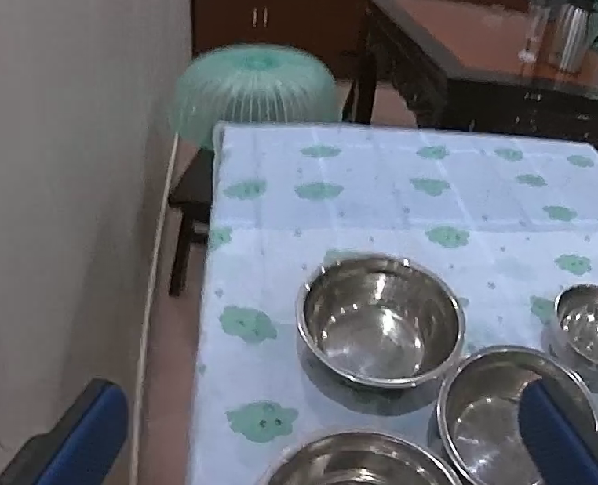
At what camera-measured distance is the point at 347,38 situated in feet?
9.26

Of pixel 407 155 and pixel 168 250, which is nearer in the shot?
pixel 407 155

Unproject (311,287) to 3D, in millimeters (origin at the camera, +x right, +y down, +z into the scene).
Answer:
(14, 48, 516)

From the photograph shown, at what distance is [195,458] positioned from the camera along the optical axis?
0.42 meters

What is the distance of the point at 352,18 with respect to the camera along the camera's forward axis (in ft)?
8.99

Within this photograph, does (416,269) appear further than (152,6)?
No

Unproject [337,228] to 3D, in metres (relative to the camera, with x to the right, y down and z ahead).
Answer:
(0.053, -0.020, 0.673)

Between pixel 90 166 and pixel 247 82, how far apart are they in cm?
66.3

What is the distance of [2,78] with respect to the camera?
50.7cm

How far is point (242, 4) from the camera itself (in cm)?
261.0

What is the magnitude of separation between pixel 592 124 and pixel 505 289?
945 mm

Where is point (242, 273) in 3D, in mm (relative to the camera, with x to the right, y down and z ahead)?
(-71, 38, 598)

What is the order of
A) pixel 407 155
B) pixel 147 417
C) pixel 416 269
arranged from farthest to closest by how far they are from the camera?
pixel 147 417 → pixel 407 155 → pixel 416 269

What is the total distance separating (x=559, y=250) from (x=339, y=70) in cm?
257.2

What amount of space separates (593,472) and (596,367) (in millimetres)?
468

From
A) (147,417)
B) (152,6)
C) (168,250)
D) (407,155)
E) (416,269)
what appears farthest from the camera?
(168,250)

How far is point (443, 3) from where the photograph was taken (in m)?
1.78

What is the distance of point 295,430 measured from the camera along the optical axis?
1.457 ft

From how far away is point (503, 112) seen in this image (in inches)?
45.82

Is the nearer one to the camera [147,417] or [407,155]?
[407,155]

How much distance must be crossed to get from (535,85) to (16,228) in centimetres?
123.5

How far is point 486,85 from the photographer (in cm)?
111.1

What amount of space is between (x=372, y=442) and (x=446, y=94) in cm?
96.5
